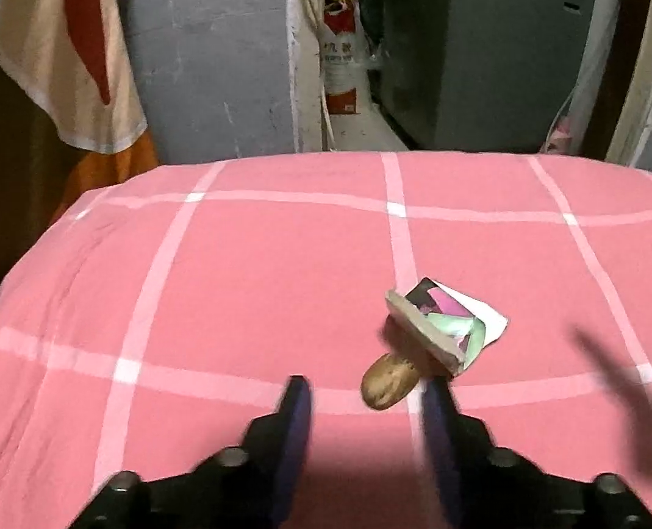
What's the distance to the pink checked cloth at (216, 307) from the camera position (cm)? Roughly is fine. That's 14 cm.
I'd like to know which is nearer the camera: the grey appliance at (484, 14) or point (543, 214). It's point (543, 214).
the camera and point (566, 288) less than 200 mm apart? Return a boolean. True
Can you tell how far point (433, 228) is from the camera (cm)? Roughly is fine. About 18 cm from the camera.
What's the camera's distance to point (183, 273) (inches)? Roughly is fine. 6 in from the camera.
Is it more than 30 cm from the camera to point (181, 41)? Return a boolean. True
